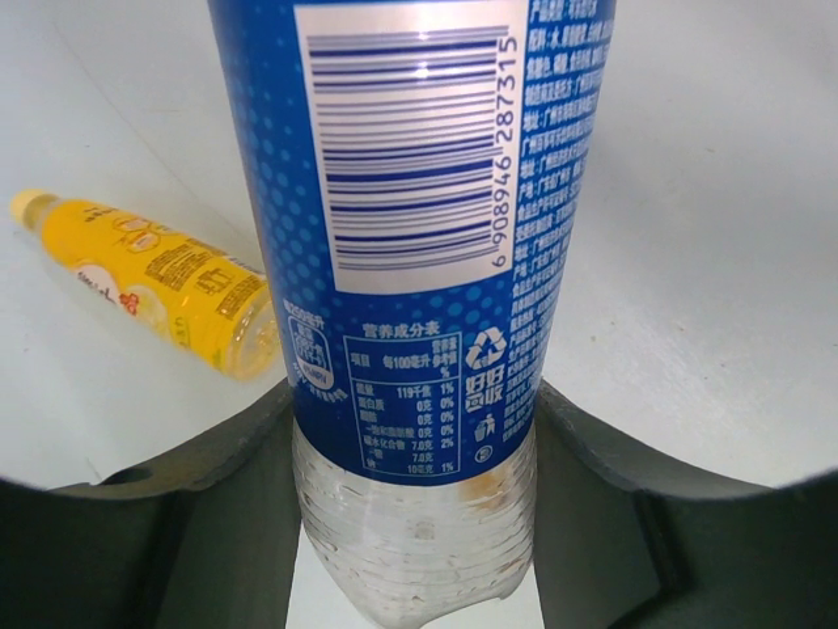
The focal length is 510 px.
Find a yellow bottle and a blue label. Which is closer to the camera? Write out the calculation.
Yellow bottle: at (157, 282), depth ≈ 31.0 cm
Blue label: at (419, 197), depth ≈ 7.0 cm
Depths: 7.0 < 31.0
Closer to the camera: blue label
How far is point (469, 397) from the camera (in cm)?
9.0
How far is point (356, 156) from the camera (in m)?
0.067
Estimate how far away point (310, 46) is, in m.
0.060
